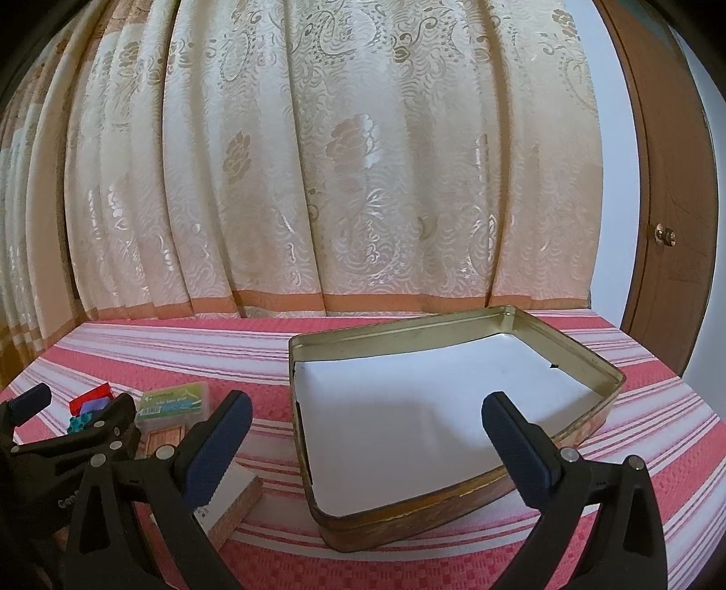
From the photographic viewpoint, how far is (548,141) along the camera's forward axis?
310 mm

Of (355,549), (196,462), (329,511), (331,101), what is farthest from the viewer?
(331,101)

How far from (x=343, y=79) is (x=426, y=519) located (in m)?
0.48

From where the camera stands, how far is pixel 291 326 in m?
0.41

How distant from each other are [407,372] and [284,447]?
0.15 meters

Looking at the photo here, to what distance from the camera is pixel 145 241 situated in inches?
14.43

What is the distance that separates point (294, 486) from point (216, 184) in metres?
0.45

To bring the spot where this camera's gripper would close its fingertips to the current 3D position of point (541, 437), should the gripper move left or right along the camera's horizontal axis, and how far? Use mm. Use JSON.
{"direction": "right", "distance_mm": 54}

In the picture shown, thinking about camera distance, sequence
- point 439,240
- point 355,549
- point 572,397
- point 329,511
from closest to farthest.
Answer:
1. point 355,549
2. point 329,511
3. point 572,397
4. point 439,240

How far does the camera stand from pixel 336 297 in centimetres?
44.4

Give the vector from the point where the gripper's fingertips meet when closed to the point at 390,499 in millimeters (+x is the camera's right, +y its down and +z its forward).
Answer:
(15, 88, 27)

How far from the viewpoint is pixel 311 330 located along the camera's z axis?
0.40 metres

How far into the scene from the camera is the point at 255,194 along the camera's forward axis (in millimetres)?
364

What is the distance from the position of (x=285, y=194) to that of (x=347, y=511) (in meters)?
0.38

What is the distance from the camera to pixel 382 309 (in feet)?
1.47

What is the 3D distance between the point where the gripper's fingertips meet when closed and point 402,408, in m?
0.13

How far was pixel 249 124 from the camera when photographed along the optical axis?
1.023 feet

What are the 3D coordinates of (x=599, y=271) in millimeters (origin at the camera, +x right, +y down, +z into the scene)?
(486, -86, 425)

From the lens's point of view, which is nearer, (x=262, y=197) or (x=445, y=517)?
(x=445, y=517)

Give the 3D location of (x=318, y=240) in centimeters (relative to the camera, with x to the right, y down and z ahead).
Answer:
(-7.1, -10.9, 40.8)

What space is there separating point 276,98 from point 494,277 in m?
0.44

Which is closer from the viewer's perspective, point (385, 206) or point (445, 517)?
point (445, 517)

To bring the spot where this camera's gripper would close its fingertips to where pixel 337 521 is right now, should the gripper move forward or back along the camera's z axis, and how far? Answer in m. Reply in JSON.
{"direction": "back", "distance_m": 0.027}

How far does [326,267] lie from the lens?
16.70 inches

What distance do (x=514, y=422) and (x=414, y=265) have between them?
14.03 inches

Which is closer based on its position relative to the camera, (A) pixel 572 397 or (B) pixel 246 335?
(A) pixel 572 397

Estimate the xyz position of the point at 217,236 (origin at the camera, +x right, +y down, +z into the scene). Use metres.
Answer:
(-0.241, -0.124, 0.395)
